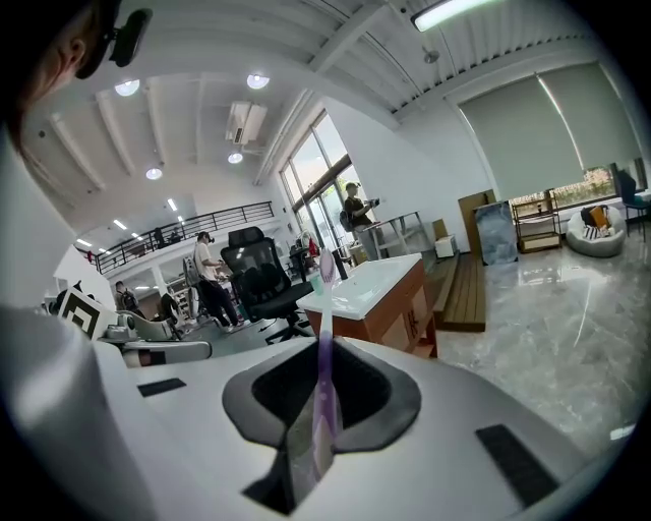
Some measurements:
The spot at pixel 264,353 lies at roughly 0.07 m from the camera.
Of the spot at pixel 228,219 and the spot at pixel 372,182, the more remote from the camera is the spot at pixel 228,219.
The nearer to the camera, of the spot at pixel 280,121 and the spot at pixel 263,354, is the spot at pixel 263,354.
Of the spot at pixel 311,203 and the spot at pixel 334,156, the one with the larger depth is the spot at pixel 311,203.
